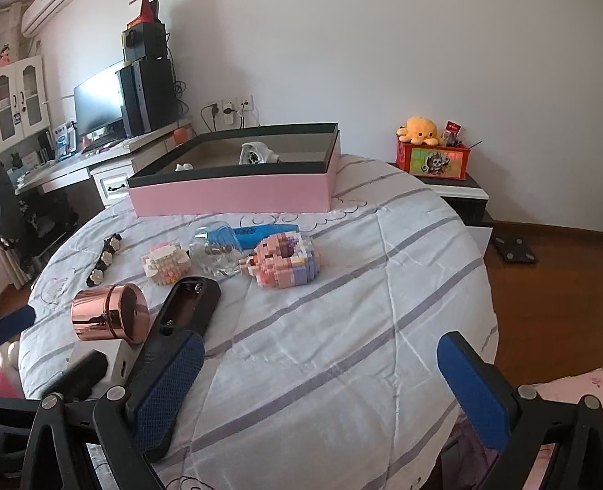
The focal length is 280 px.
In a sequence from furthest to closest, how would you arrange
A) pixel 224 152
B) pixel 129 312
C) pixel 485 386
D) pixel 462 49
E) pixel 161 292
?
pixel 462 49 > pixel 224 152 > pixel 161 292 > pixel 129 312 > pixel 485 386

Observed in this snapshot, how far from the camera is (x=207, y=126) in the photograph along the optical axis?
1.375m

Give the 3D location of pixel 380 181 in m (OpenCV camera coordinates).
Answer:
(0.107, -0.087, 0.364)

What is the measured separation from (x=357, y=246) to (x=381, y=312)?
0.080m

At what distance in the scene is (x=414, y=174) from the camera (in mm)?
1179

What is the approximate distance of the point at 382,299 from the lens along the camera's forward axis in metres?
0.190

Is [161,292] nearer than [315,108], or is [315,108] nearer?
[161,292]

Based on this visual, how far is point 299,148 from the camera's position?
1.633 ft

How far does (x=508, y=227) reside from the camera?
1419mm

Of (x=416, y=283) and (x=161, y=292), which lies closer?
(x=416, y=283)

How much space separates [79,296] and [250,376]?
0.147 meters

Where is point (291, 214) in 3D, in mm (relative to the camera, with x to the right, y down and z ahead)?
(-12, -33, 311)

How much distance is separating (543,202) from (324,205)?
183.1 centimetres

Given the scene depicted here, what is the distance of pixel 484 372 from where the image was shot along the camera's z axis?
6.8 cm

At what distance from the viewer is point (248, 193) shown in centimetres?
31.1

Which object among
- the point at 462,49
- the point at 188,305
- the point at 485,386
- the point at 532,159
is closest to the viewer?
the point at 485,386

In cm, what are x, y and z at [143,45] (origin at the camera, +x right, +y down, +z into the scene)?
(-75.7, -94.0, 90.4)

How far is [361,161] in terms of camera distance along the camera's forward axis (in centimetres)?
43.5

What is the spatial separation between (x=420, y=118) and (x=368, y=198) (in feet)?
3.289

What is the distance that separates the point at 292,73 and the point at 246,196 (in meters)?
1.169

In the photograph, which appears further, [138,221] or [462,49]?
[462,49]

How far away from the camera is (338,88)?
1.197 meters

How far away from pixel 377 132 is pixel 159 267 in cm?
132.1
